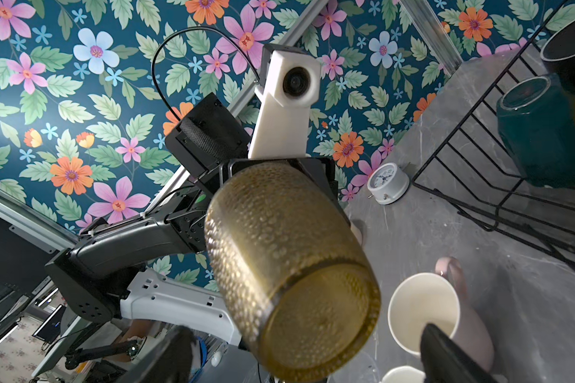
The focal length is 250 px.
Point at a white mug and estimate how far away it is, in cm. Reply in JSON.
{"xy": [429, 298], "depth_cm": 30.7}
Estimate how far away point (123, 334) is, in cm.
42.9
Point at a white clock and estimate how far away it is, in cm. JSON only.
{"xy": [389, 182], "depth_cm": 55.2}
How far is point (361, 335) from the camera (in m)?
0.100
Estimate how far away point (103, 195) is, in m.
0.649
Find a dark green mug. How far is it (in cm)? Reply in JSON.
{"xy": [550, 134], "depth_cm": 27.5}
